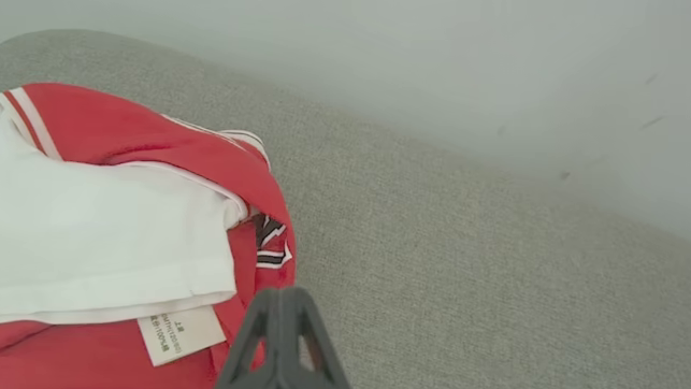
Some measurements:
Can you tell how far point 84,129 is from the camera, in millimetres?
about 244 mm
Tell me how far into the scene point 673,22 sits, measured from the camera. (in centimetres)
about 46.9 cm
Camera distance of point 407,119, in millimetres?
about 567 mm
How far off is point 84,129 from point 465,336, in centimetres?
about 21.9 cm
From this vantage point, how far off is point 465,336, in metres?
about 0.281 m
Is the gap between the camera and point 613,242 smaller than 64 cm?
yep
